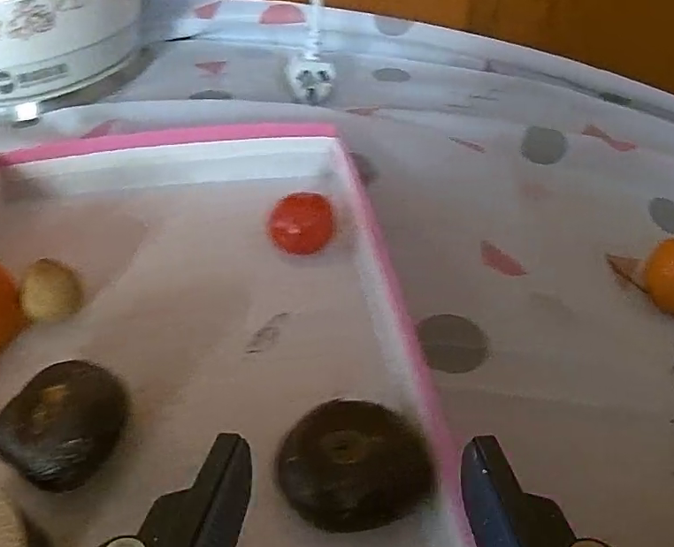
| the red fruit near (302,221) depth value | 9 inches. |
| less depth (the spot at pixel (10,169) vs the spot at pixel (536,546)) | The spot at pixel (536,546). |
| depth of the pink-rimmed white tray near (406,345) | 7 inches. |
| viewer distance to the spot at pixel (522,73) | 17 inches. |
